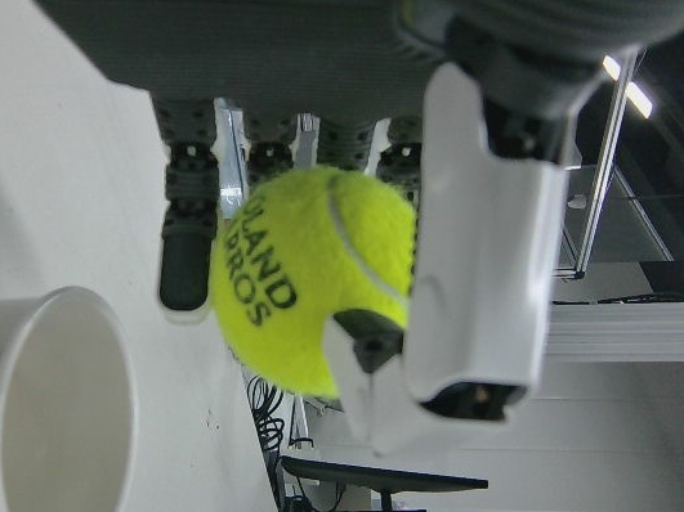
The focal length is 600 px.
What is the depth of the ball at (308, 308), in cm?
14.0
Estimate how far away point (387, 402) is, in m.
0.093
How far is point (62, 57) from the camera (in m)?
0.366
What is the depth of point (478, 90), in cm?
7.4
